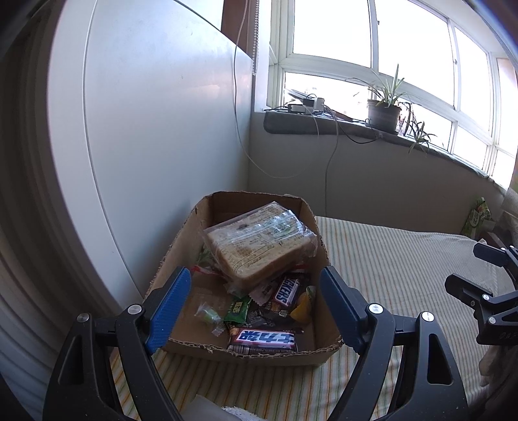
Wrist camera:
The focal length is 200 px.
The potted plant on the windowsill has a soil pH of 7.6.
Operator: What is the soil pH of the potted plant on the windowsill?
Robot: The soil pH of the potted plant is 7.6.
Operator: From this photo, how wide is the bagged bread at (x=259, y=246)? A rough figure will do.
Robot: 11 cm
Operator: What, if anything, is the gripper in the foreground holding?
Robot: The gripper's fingers are open and do not appear to be holding anything.
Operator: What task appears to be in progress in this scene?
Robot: The task appears to involve packing or unpacking grocery items using a cardboard box.
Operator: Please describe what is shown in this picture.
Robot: The picture shows an open cardboard box containing a bagged loaf of bread and assorted packaged items on a striped surface, with black gripper fingers with blue pads in the foreground and a potted plant by a bright window behind.
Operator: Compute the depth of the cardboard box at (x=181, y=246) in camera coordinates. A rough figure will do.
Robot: 23 cm
